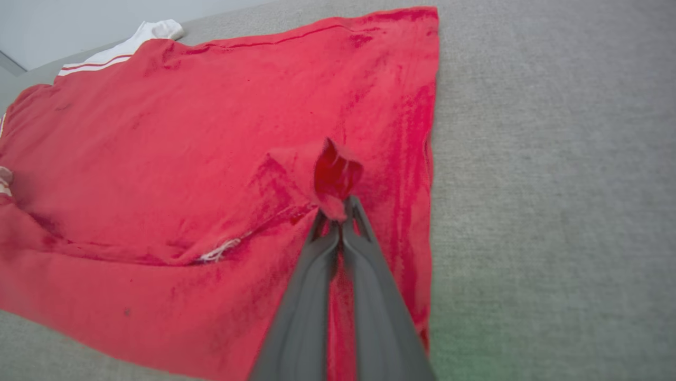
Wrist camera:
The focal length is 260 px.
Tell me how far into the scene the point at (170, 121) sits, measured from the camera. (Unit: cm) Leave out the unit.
19.1
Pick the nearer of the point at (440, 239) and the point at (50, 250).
point at (440, 239)
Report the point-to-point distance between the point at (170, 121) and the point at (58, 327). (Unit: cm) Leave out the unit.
14.3
